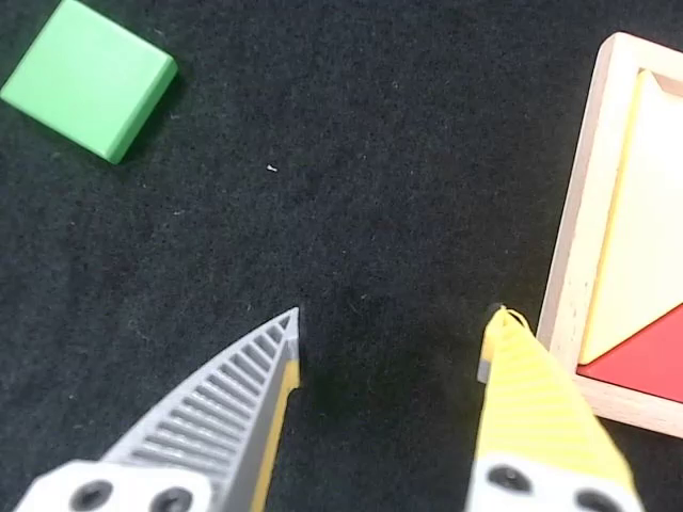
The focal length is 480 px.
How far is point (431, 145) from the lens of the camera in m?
0.156

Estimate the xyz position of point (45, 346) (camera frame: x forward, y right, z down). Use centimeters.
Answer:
(13.9, -8.1, 2.8)

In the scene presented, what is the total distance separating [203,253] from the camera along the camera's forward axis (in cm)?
14.6

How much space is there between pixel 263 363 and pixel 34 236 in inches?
3.30

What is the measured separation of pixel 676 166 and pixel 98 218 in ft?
0.599

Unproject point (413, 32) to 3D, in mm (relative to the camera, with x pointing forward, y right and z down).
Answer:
(160, 27, -71)

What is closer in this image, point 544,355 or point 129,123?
point 544,355

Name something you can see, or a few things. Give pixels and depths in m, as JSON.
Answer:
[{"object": "green square", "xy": [90, 76], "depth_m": 0.141}]

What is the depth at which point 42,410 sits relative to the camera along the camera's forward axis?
138 millimetres

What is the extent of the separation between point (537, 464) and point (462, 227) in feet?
0.290

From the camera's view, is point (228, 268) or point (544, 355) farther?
point (228, 268)

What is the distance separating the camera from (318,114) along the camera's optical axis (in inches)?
6.05

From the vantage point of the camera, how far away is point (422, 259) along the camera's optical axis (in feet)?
0.498

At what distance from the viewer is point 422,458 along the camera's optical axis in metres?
0.146

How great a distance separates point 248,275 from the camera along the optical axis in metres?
0.146

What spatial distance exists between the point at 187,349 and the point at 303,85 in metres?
0.089

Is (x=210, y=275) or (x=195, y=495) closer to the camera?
(x=195, y=495)

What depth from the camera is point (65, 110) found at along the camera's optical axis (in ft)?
0.459
